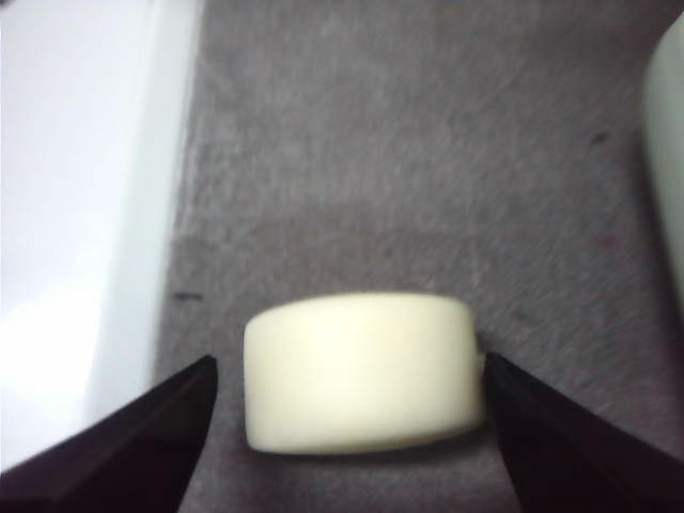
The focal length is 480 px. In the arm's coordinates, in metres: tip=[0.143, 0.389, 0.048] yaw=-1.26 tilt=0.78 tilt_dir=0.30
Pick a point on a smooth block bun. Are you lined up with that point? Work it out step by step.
Smooth block bun: at (362, 369)
Spot straight below the gripper: (354, 370)
Gap right in the image: about 0.001 m
Gap up in the image: about -0.003 m
Image right, in the arm's axes = (cos(yaw), sin(yaw)) = (cos(-1.26), sin(-1.26)) = (0.306, -0.952)
Image up, in the arm's axes = (-sin(yaw), cos(yaw)) = (0.952, 0.306)
Move = gap right * image right + gap up * image up = 0.001 * (0.306, -0.952) + (-0.003) * (0.952, 0.306) = (-0.003, -0.002) m
New position = tip + move = (0.143, 0.389) + (-0.003, -0.002) = (0.140, 0.387) m
Distance to move = sqrt((-0.003)^2 + (-0.002)^2) = 0.004 m
Lined up (within 0.02 m)? 0.004 < 0.02, so yes
